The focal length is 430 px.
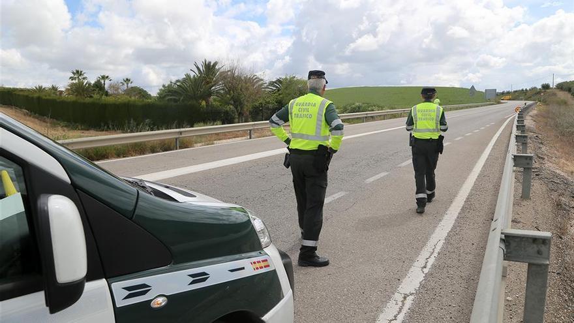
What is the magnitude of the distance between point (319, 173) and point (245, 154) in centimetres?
784

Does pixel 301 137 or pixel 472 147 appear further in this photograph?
pixel 472 147

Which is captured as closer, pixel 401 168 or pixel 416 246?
pixel 416 246

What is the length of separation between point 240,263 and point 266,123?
16.3 meters

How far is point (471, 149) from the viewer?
14305mm

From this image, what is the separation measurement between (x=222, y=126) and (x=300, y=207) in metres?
11.9

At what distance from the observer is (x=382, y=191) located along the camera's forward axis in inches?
310

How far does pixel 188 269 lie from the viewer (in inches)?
72.1

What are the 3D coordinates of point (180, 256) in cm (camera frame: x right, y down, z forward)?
(-46, 41, 182)

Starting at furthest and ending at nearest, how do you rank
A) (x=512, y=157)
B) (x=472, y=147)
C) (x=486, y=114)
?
1. (x=486, y=114)
2. (x=472, y=147)
3. (x=512, y=157)

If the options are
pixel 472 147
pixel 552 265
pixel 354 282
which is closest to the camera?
pixel 354 282

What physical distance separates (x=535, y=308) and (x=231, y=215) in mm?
2290

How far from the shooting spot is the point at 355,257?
4.70 metres

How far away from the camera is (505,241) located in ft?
10.0

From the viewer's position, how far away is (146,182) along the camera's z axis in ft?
9.41

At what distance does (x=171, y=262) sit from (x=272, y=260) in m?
0.70

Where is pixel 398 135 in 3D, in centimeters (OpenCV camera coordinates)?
(481, -113, 1839)

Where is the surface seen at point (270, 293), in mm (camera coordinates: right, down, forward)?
(-87, 691, 2232)

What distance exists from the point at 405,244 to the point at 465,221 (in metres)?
1.48

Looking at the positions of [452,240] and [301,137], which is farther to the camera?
[452,240]

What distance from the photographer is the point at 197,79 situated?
29.8m

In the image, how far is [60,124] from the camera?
32.3m

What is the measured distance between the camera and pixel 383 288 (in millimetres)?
3949
